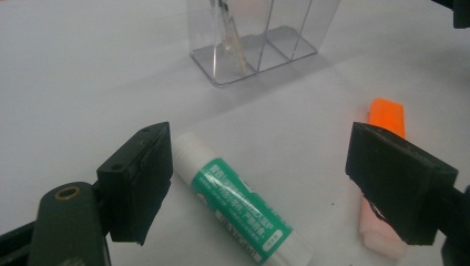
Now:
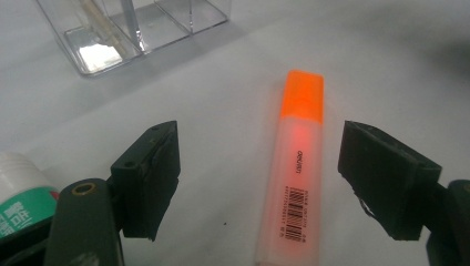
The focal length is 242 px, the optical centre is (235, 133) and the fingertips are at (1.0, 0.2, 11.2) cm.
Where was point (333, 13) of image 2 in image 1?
[403, 53]
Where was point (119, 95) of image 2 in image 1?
[243, 103]
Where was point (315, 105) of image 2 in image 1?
[398, 129]
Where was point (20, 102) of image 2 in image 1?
[174, 100]
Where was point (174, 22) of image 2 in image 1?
[277, 51]
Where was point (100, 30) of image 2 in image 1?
[235, 53]
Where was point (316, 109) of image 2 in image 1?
[399, 131]
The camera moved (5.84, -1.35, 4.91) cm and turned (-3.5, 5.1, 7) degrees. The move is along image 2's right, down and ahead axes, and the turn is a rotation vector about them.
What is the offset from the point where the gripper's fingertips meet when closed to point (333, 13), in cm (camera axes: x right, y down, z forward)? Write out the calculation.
Match in image 1: (403, 53)
Lens distortion: small, but the parallax is too slight for a reliable depth
Estimated depth ≈ 23.0 cm
Right of the camera = (x - centre x) * depth / focal length = (333 - 235) * 23.0 / 242 = 9.3 cm
Down from the camera = (y - centre y) * depth / focal length = (13 - 133) * 23.0 / 242 = -11.4 cm
Offset = (right, down, depth) - fingertips = (9.3, -11.4, 23.0) - (1.0, 0.2, 11.2) = (8.3, -11.6, 11.8) cm
Is that point where the fingertips would close? no
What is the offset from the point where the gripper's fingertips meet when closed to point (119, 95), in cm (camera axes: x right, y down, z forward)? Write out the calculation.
Match in image 1: (243, 103)
Lens distortion: small
Without the rotation = (243, 103) rotated by (3.5, -5.1, -7) degrees = (217, 88)
Disparity in x = 217 - 119 = 98 px
Pixels from centre = 217 - 235 = -18 px
Depth = (focal length * move right - pixels from centre * move ahead) / disparity = (242 * 5.84 - (-18) * 4.91) / 98 = (1413.28 - (-88.38)) / 98 = 1501.66 / 98 = 15.3 cm
Right of the camera = (x - centre x) * depth / focal length = (119 - 235) * 15.3 / 242 = -7.3 cm
Down from the camera = (y - centre y) * depth / focal length = (95 - 133) * 15.3 / 242 = -2.4 cm
Offset = (right, down, depth) - fingertips = (-7.3, -2.4, 15.3) - (1.0, 0.2, 11.2) = (-8.3, -2.6, 4.1) cm
Is that point where the fingertips would close? no
